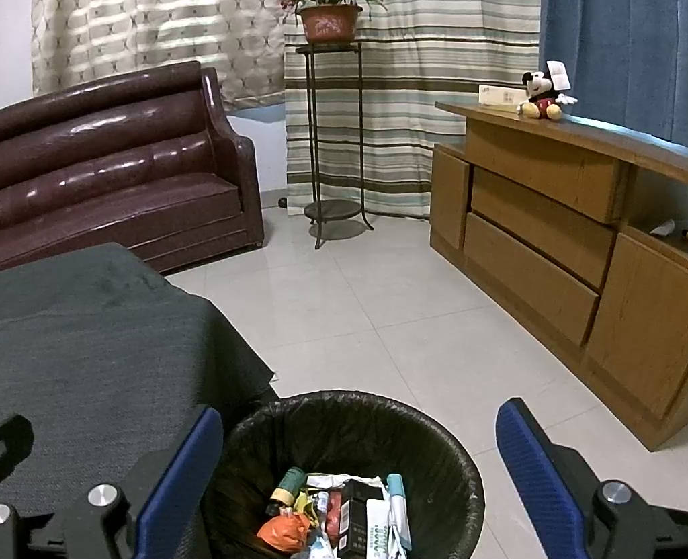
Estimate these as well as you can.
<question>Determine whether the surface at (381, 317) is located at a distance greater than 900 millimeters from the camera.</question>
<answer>Yes.</answer>
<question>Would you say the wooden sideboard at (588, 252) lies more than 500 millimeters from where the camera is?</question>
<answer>Yes.</answer>
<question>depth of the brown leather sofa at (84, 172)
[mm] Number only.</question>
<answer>1739</answer>
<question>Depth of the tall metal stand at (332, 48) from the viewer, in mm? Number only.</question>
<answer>1605</answer>
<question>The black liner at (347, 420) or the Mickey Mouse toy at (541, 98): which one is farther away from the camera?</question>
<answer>Mickey Mouse toy</answer>
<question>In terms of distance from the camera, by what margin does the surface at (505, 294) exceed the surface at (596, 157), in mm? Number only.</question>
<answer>555</answer>
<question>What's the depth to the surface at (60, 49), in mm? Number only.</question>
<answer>1662</answer>
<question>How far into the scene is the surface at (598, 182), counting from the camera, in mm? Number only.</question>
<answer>809</answer>
